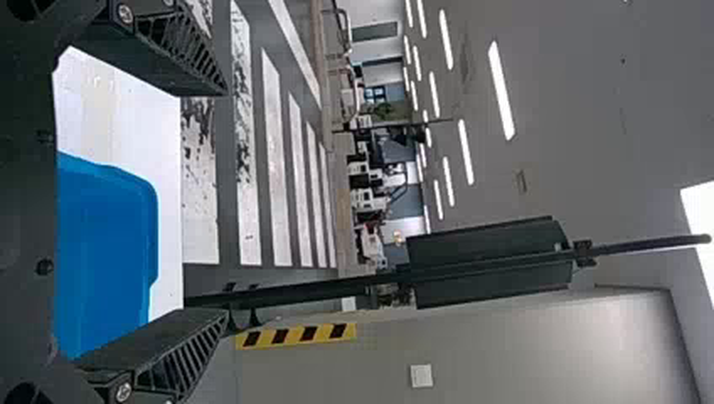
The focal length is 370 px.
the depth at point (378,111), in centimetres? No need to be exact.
709
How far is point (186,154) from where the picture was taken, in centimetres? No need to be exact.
207
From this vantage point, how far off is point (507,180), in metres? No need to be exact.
4.43
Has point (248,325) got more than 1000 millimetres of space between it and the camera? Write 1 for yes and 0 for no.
1
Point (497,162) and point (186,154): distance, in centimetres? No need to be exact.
380
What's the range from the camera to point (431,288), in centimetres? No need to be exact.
160
